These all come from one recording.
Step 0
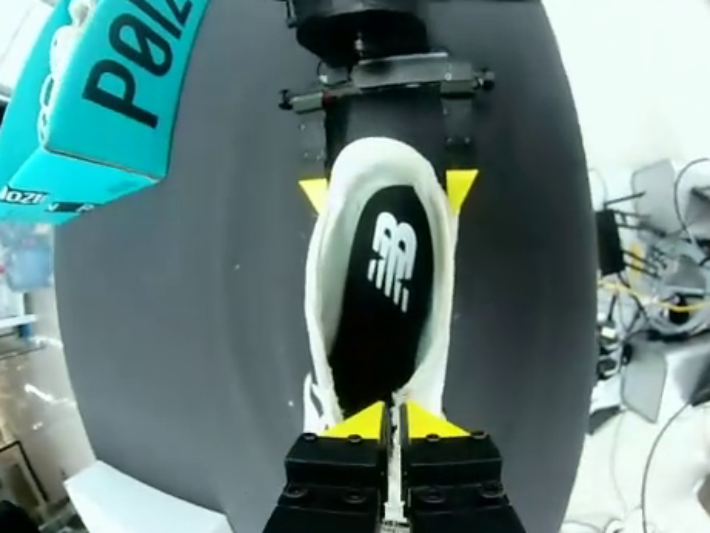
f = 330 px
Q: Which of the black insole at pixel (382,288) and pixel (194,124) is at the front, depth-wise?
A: the black insole at pixel (382,288)
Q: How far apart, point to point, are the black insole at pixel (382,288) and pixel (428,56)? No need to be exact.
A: 15 centimetres
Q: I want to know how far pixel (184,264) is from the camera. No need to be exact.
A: 29 centimetres
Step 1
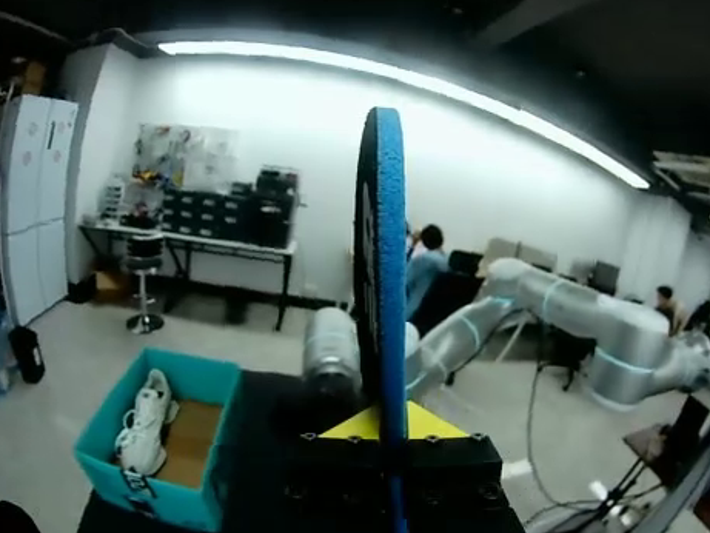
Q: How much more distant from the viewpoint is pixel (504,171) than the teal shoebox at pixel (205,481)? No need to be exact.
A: 279 centimetres
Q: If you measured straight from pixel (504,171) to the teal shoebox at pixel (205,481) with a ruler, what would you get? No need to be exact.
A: 365 centimetres
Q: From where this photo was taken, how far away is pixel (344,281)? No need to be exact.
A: 334 centimetres
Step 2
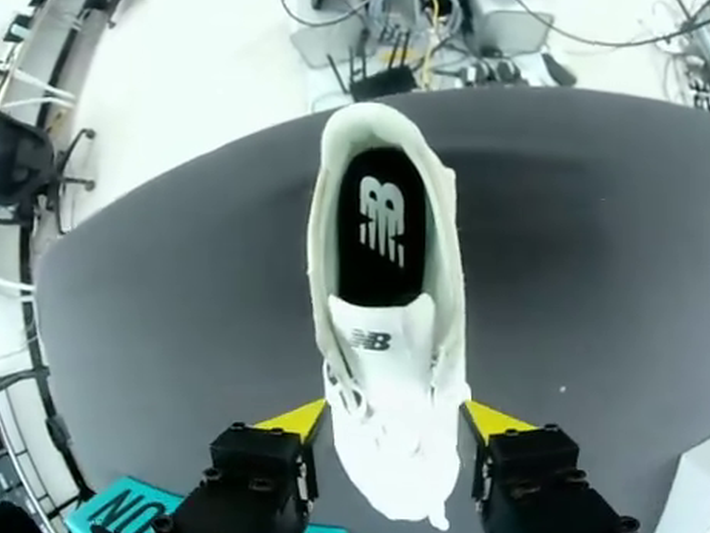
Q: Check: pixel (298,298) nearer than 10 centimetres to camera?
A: no
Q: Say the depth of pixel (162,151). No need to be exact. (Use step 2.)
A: 125 centimetres
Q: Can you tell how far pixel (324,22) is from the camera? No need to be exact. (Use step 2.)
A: 71 centimetres
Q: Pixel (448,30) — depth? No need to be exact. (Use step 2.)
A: 79 centimetres
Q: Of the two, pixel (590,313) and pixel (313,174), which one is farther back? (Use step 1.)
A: pixel (313,174)
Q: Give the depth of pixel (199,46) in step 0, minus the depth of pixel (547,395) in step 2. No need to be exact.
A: 7 centimetres
